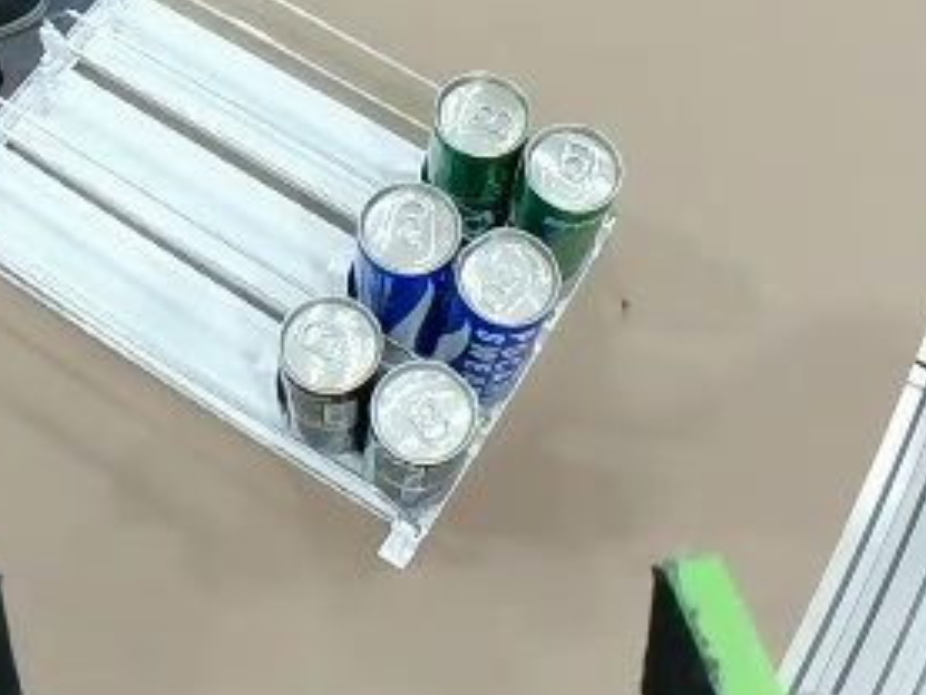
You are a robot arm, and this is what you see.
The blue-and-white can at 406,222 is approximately 1.8in in width.
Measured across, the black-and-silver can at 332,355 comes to 1.8in.
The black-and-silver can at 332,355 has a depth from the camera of 22.9in.
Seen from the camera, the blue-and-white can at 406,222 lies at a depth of 23.4in.
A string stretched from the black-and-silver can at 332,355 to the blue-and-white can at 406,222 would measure 3.0in.
